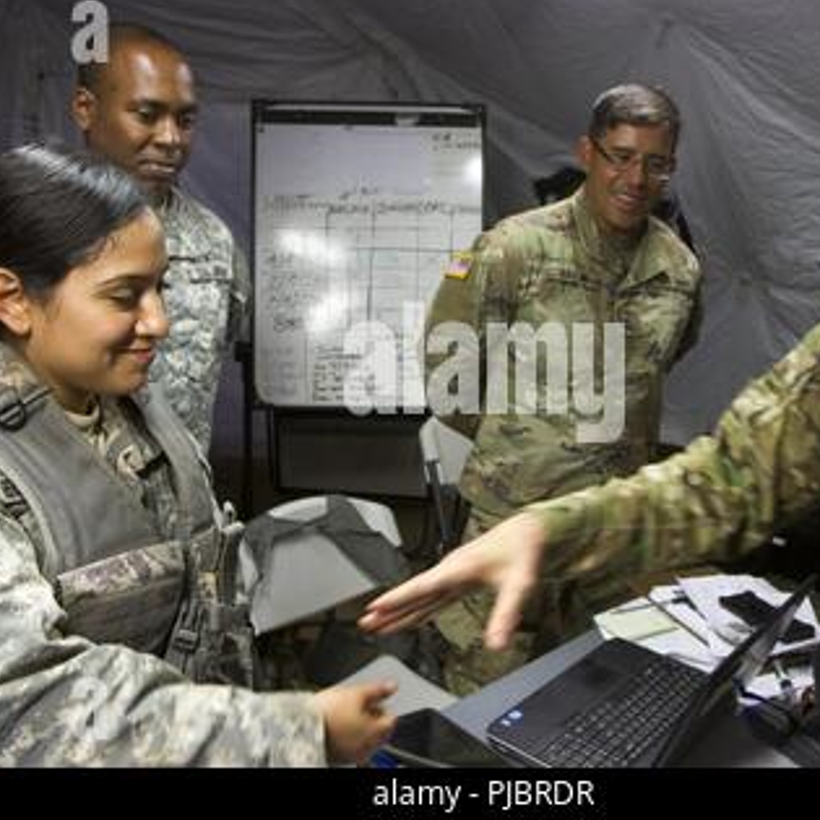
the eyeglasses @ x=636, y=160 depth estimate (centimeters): 230.1
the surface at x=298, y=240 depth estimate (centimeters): 379.7
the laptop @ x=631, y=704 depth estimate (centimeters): 162.8
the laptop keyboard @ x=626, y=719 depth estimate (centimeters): 160.1
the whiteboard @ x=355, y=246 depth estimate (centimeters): 381.3
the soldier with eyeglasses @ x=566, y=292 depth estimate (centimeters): 240.1
